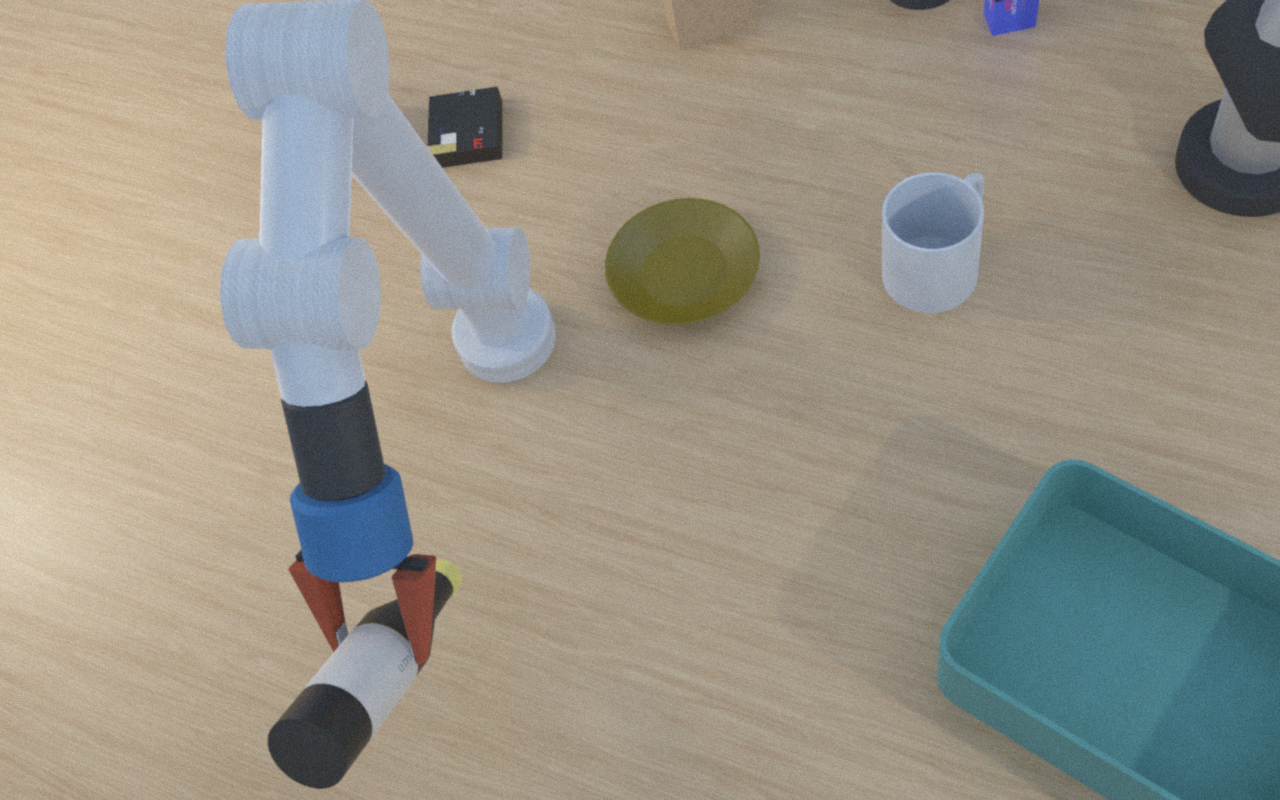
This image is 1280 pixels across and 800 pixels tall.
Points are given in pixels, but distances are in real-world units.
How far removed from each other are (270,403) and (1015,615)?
74.1cm

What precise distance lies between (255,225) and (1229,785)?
3.582 ft

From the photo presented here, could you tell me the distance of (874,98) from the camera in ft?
4.783

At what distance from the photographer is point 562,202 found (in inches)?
57.09

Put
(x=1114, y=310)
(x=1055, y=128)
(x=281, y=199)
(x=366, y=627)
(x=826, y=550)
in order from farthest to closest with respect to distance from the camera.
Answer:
(x=1055, y=128)
(x=1114, y=310)
(x=826, y=550)
(x=366, y=627)
(x=281, y=199)

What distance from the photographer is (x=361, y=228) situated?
4.836 feet

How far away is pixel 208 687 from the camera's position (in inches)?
48.33

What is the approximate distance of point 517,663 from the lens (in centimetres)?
119.5

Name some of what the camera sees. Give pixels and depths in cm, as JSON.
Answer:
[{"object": "plate", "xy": [682, 261], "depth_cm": 138.2}, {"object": "mug", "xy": [932, 225], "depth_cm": 133.6}]

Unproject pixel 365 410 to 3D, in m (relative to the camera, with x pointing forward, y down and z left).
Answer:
(0.948, 0.007, 0.189)

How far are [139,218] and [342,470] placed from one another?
726mm

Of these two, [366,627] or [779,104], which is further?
[779,104]

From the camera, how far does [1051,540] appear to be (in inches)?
46.26

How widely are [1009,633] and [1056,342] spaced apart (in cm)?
29.3

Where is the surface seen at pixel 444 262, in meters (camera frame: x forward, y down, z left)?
(1.170, -0.117, 0.166)

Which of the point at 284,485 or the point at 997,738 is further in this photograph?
the point at 284,485

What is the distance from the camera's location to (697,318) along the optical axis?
1.324 metres

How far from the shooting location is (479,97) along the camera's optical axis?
4.965ft
